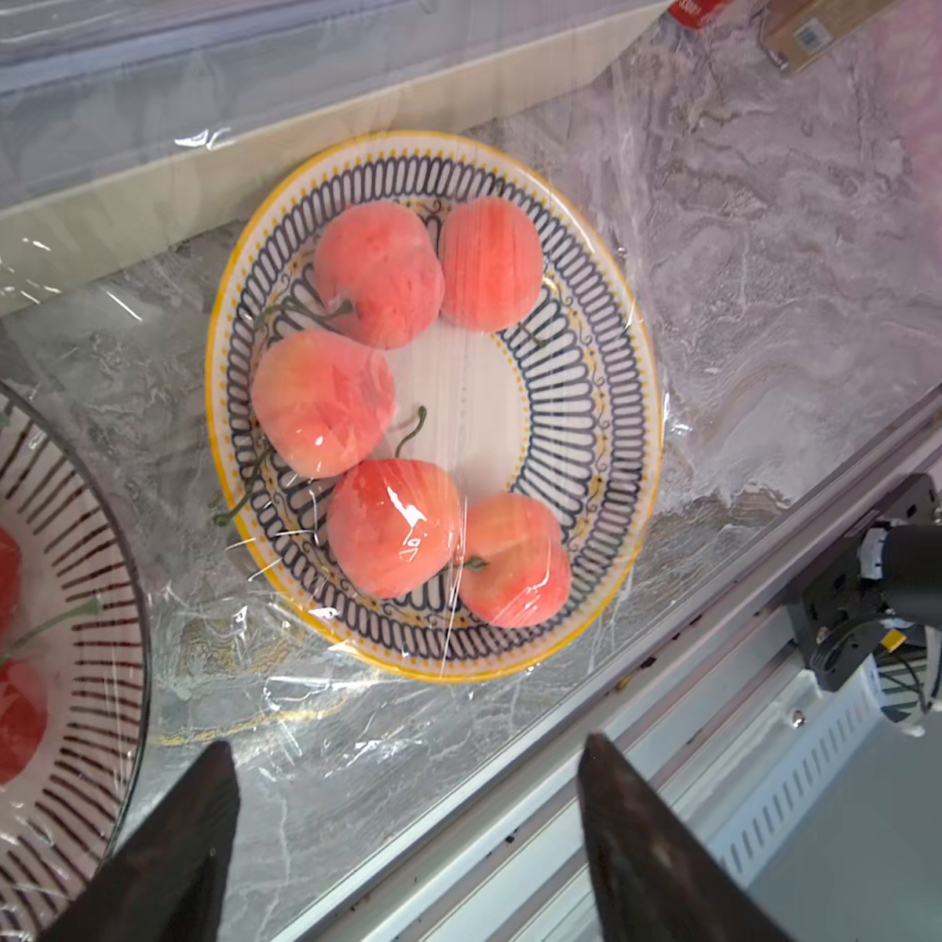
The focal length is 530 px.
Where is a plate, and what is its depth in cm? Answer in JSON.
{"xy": [538, 397], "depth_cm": 26.0}
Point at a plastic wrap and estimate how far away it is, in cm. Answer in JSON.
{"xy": [706, 188], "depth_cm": 34.6}
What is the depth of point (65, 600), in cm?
16.4
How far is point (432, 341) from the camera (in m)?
0.240
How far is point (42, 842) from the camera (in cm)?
15.2
